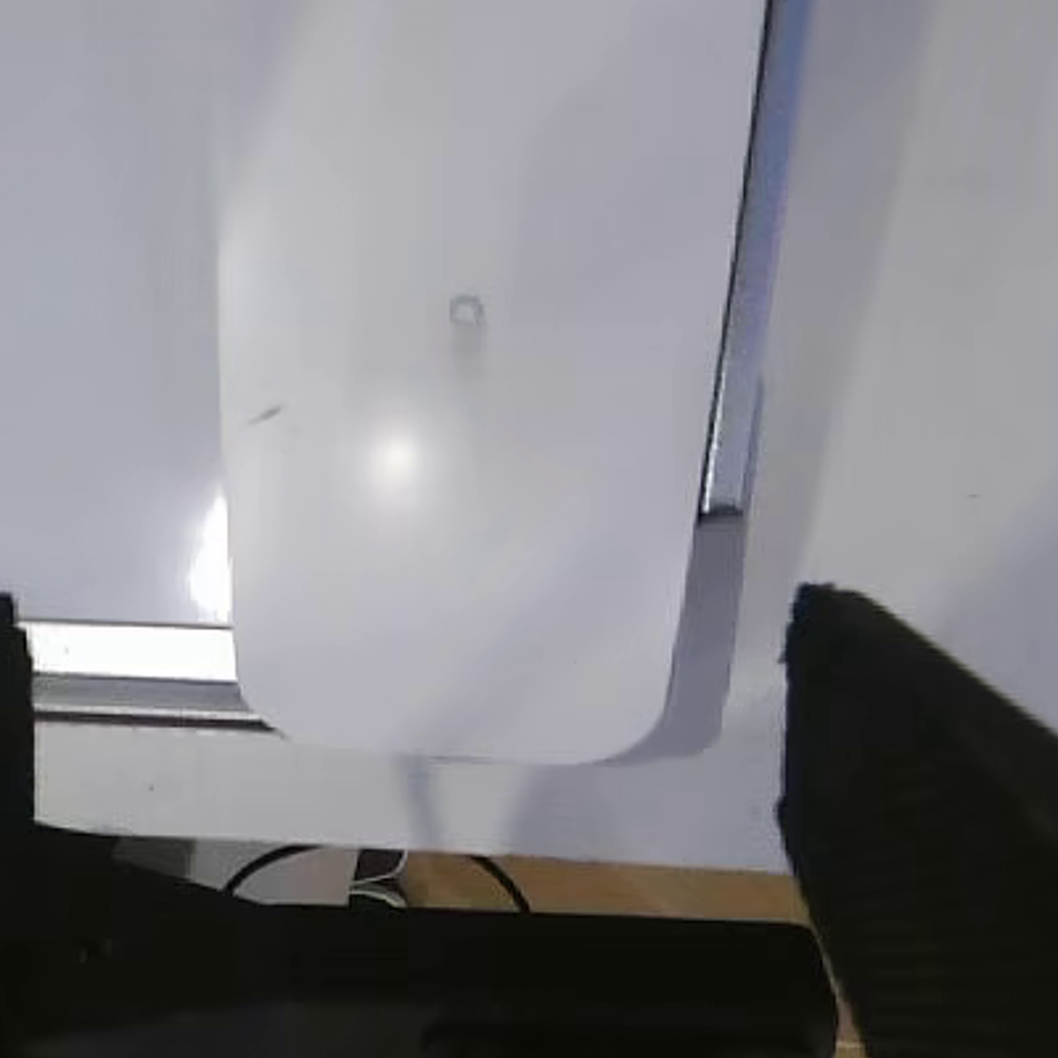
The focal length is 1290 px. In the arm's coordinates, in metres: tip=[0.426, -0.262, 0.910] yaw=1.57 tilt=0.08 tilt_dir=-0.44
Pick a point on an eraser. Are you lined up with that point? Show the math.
Eraser: at (488, 294)
Where the gripper would land: (407, 411)
Offset right in the picture ≈ 0.010 m
Offset up in the picture ≈ 0.016 m
Picture right, in the arm's axes = (cos(yaw), sin(yaw)) = (cos(1.57), sin(1.57)) = (0.001, 1.000)
Picture up, in the arm's axes = (-sin(yaw), cos(yaw)) = (-1.000, 0.001)
Move = offset right × picture right + offset up × picture up = 0.010 × (0.001, 1.000) + 0.016 × (-1.000, 0.001) = (-0.016, 0.010) m
New position = tip + move = (0.426, -0.262) + (-0.016, 0.010) = (0.410, -0.252) m
Distance to move = √((-0.016)² + 0.010²) = 0.019 m
Lined up (within 0.02 m)? 0.019 < 0.02, so yes
